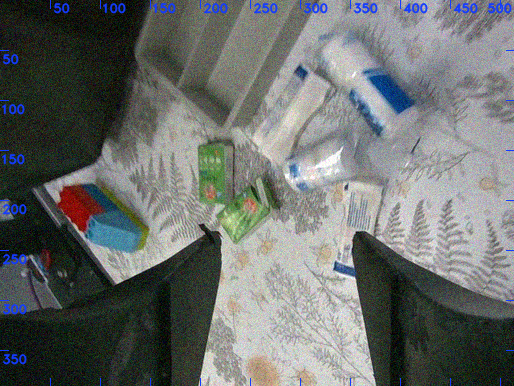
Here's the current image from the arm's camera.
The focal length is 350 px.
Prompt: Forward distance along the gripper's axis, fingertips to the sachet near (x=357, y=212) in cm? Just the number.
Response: 8.8

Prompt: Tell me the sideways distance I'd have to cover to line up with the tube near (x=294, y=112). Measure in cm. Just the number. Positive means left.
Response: -0.6

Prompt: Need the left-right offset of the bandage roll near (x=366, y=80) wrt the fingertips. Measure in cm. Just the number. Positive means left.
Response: -5.5

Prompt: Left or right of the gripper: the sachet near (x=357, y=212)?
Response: right

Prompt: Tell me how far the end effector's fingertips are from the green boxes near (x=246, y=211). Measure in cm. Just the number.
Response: 17.7

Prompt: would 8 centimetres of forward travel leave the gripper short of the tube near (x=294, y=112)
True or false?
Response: True

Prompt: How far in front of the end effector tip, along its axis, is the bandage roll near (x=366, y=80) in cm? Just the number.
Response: 13.5

